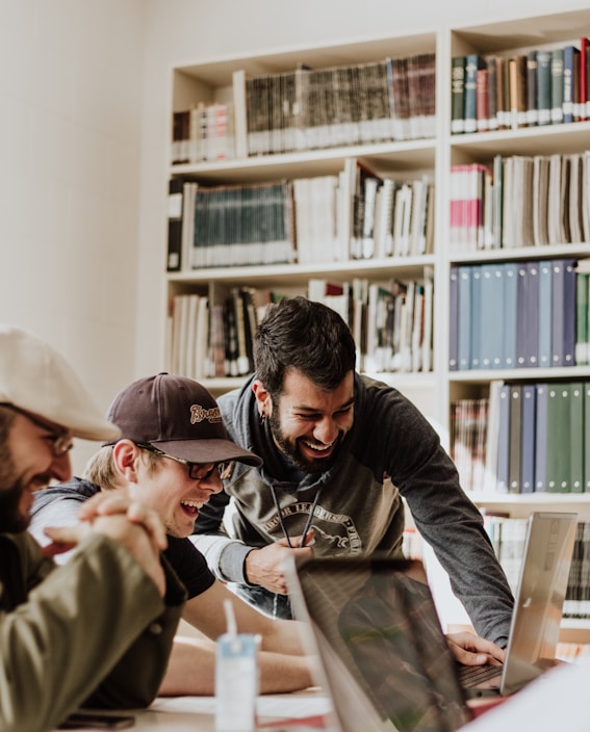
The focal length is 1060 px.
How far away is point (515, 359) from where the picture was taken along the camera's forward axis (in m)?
3.24

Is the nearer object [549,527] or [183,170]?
[549,527]

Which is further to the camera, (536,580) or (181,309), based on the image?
(181,309)

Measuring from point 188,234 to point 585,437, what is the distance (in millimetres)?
1529

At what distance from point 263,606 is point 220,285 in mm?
1547

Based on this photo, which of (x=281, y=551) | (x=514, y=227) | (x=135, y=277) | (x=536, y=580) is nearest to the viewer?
(x=536, y=580)

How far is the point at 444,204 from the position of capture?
3.36m

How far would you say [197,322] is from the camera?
146 inches

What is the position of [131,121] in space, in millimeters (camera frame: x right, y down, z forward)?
(-614, -920, 3982)

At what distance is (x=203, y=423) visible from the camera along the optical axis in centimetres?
185

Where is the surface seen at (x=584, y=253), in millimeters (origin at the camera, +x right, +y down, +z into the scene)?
(873, -341, 3201)

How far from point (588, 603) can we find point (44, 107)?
2.35 m

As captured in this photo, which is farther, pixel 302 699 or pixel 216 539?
pixel 216 539

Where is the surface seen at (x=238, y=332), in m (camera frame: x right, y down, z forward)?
(-0.19, -0.12, 3.63)

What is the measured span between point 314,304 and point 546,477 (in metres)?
1.29

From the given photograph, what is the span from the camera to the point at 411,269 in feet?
11.4

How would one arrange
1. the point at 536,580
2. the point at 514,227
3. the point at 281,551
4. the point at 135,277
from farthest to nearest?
the point at 135,277 → the point at 514,227 → the point at 281,551 → the point at 536,580

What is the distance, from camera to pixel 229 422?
2.30 metres

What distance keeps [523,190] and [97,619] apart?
8.34ft

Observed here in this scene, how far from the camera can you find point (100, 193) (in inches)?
150

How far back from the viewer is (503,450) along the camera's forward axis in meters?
3.23

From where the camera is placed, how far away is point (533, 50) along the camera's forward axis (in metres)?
3.51

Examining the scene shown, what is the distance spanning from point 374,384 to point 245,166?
1588mm
